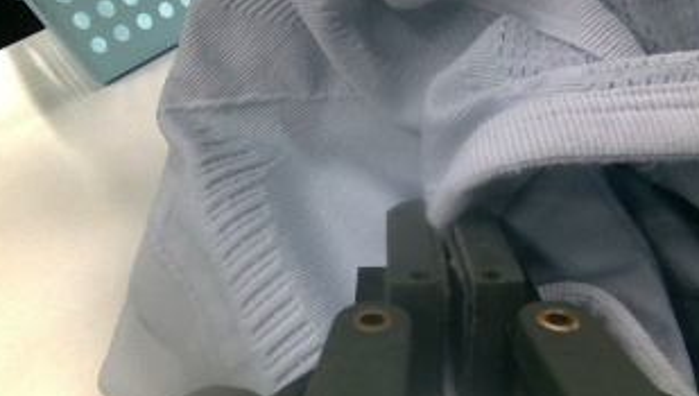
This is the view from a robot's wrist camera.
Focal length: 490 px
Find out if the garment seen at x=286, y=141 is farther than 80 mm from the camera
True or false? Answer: True.
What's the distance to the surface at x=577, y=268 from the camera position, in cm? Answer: Approx. 8.9 cm.
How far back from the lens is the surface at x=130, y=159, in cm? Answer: Approx. 25.1 cm.
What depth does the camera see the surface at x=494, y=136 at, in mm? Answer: Approx. 81 mm.
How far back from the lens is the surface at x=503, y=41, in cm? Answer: Approx. 9.8 cm.
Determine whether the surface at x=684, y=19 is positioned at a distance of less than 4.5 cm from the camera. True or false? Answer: False.
